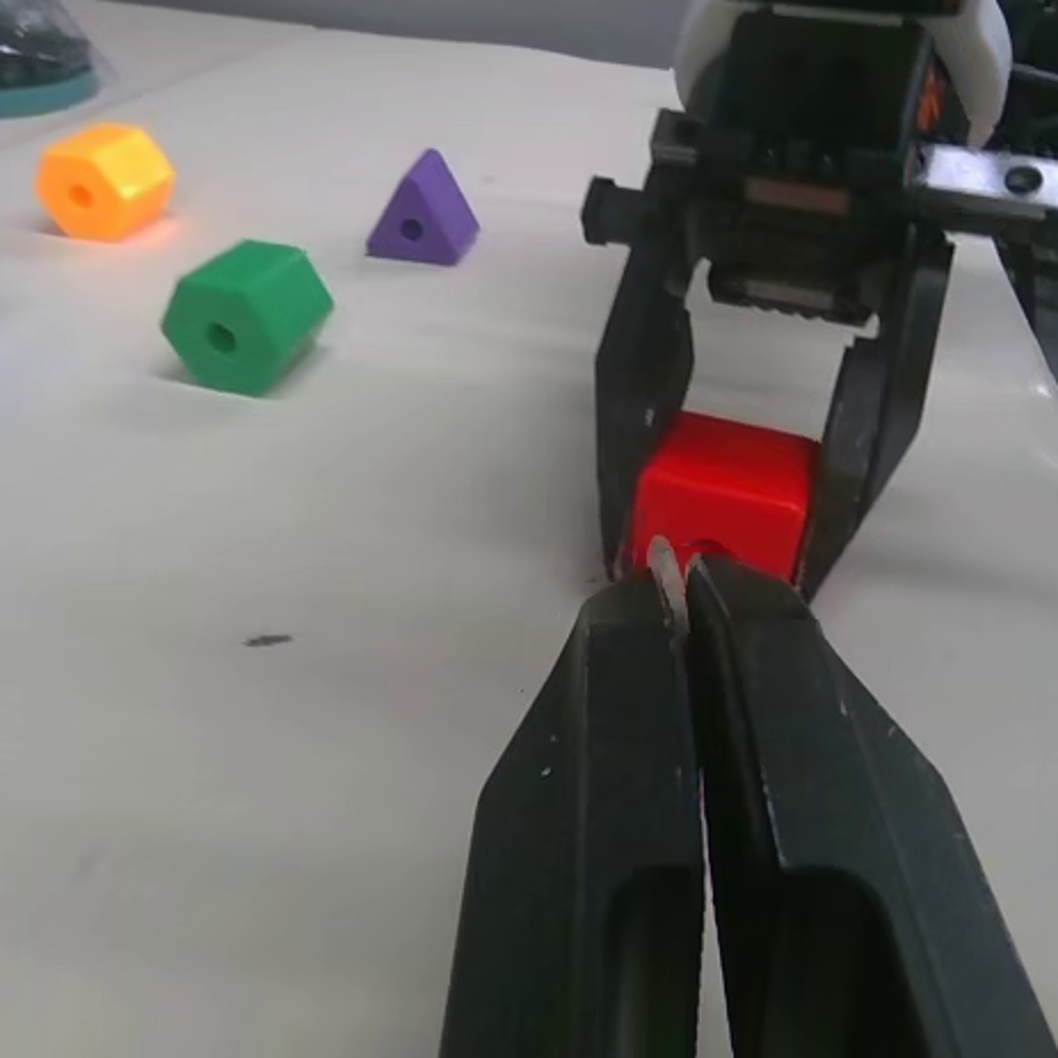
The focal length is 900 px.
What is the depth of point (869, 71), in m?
0.16
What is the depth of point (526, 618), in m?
0.17
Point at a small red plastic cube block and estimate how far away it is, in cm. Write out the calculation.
Pixel: (725, 485)
Endpoints: (638, 485), (807, 509)
Span in the image = √((807 − 638)² + (509 − 485)²) = 171 px
True span ≈ 3.0 cm
Depth = focal length × true span ÷ span in the image = 900 × 3.0 ÷ 171 = 15.8 cm
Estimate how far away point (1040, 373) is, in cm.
26.5
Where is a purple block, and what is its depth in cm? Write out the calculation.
Pixel: (426, 225)
Endpoints: (394, 197), (472, 241)
Span in the image = √((472 − 394)² + (241 − 197)²) = 90 px
True span ≈ 2.9 cm
Depth = focal length × true span ÷ span in the image = 900 × 2.9 ÷ 90 = 29.0 cm
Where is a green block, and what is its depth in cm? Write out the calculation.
Pixel: (243, 316)
Endpoints: (190, 369), (304, 254)
Span in the image = √((304 − 190)² + (369 − 254)²) = 162 px
True span ≈ 4.0 cm
Depth = focal length × true span ÷ span in the image = 900 × 4.0 ÷ 162 = 22.2 cm
